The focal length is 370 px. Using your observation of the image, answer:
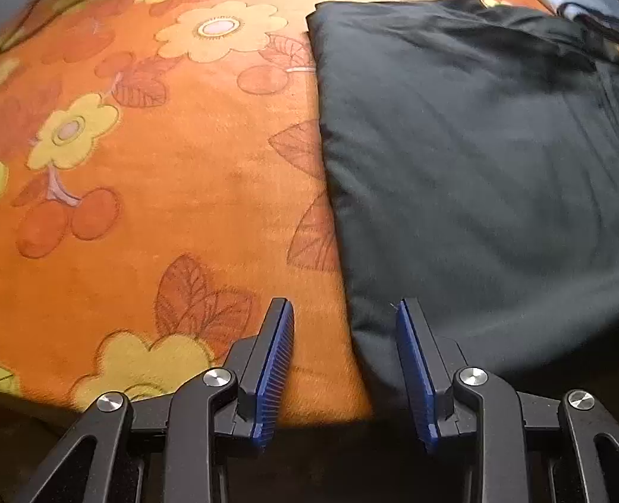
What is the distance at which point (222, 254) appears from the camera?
0.482 ft

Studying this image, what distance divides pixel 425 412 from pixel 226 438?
0.143 feet

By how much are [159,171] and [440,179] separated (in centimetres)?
13.6

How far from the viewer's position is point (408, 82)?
189 millimetres

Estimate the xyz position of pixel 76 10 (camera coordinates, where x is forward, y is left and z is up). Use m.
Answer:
(0.286, 0.279, 0.259)

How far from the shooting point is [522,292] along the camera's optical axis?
0.135 m

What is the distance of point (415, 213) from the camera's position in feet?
0.489

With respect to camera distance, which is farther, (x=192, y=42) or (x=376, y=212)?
(x=192, y=42)

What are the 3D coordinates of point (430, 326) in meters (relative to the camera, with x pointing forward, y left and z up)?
(0.129, -0.044, -0.028)

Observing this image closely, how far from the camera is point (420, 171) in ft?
0.523

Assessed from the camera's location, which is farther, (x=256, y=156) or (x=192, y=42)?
(x=192, y=42)

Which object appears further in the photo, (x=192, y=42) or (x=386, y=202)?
(x=192, y=42)

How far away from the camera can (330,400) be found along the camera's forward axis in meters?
0.120

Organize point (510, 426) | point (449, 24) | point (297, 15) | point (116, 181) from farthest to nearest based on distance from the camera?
point (297, 15) > point (449, 24) > point (116, 181) > point (510, 426)

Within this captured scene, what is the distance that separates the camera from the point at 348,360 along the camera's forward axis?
0.417 feet

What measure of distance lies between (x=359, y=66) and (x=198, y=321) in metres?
0.163

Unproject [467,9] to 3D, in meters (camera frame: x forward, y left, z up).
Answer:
(0.238, -0.130, 0.203)

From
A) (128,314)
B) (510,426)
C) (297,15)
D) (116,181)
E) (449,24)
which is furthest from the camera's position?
(297,15)

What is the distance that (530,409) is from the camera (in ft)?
0.219

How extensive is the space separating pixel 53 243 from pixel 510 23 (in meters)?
0.349

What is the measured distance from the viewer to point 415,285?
0.443ft

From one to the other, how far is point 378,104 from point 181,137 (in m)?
0.106

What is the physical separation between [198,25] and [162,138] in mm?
140
